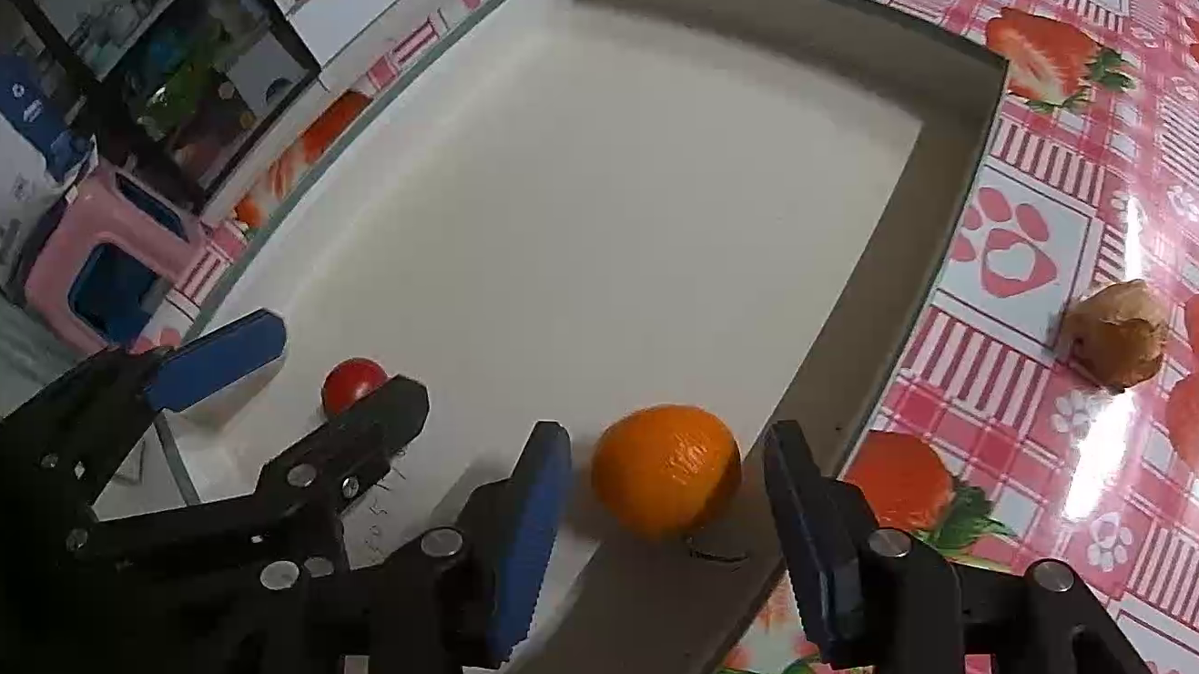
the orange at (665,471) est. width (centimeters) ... 4
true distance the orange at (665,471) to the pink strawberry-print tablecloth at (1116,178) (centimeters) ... 21
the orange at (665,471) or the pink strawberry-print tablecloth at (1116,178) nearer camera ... orange
